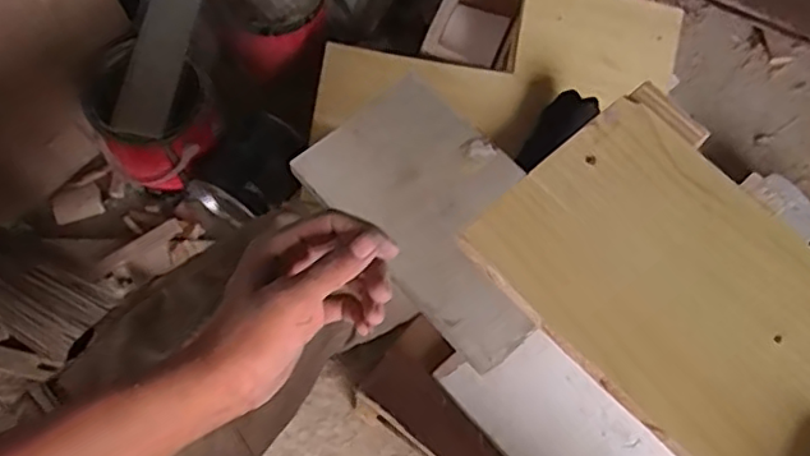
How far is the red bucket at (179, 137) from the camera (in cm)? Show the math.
Opposite edges: (88, 84), (212, 146)
True size: about 18.4 cm
Size in the image = sqrt((212 - 88)^2 + (146 - 84)^2) = 139 px
Focal length: about 710 px
Distance = focal length * true size / size in the image = 710 * 18.4 / 139 = 94.0 cm
